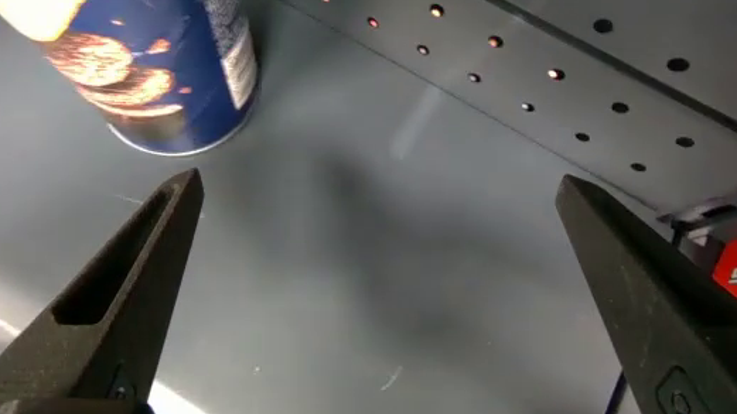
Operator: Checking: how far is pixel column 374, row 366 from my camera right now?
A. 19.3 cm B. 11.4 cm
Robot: A.
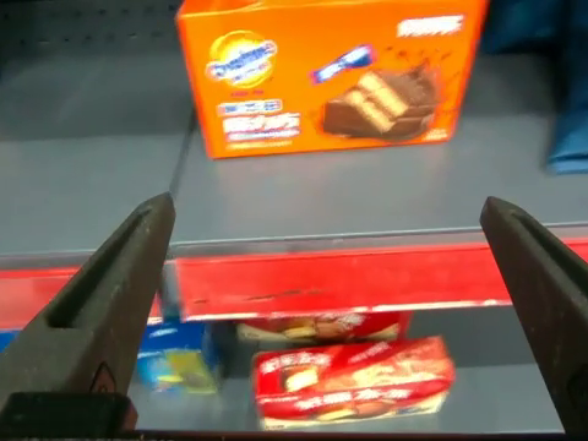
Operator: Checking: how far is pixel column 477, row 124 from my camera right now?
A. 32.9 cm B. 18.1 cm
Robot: A.
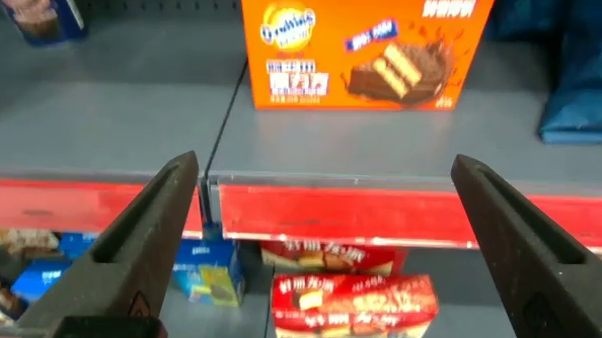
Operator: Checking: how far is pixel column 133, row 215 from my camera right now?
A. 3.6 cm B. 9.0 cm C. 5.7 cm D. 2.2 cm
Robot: B.
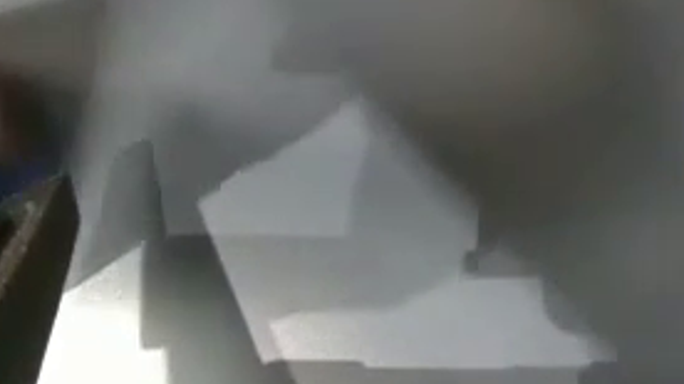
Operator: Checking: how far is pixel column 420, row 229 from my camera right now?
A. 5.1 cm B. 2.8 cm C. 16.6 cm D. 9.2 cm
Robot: C.
